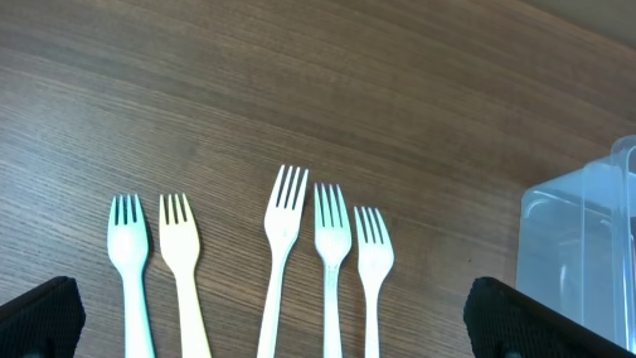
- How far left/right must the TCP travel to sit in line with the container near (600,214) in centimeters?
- 21.8 cm to the right
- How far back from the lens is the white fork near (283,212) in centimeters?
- 30.6 cm
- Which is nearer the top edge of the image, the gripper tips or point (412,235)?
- point (412,235)
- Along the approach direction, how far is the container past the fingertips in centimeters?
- 15.6 cm
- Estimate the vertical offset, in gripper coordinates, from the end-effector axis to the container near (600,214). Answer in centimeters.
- 8.5 cm down
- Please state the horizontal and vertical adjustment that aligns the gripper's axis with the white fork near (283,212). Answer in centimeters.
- 0.5 cm to the right, 10.2 cm down
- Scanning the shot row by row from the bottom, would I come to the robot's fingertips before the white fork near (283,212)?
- yes
